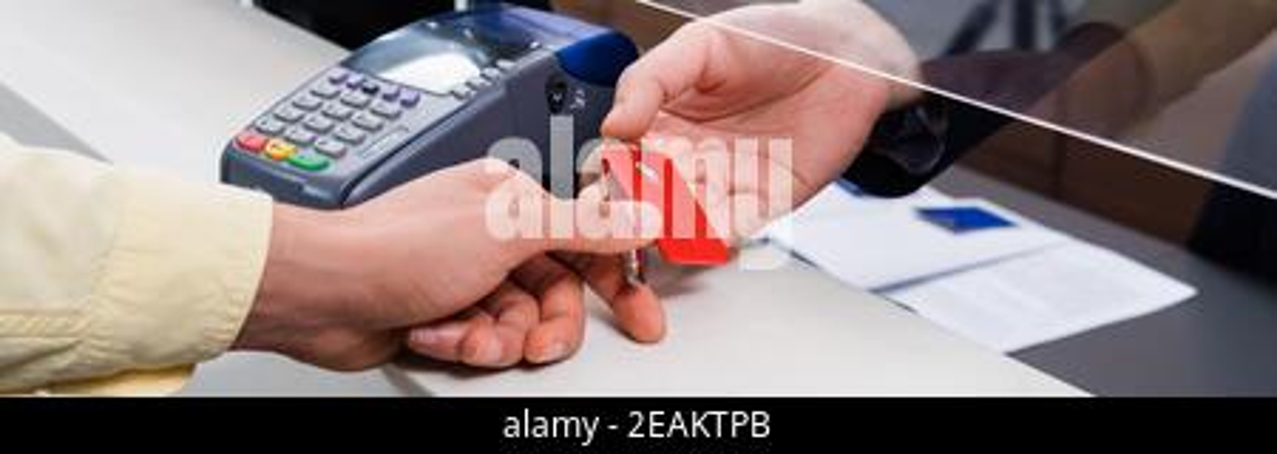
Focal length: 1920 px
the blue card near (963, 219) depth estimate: 1.273 m
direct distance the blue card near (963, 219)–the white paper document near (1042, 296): 0.100 m
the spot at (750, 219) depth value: 0.958 m
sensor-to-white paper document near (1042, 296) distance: 1.192 m
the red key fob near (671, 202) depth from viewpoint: 0.861 m
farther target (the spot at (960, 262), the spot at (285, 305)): the spot at (960, 262)
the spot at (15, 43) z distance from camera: 1.201 m
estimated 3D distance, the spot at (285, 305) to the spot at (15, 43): 0.490 m
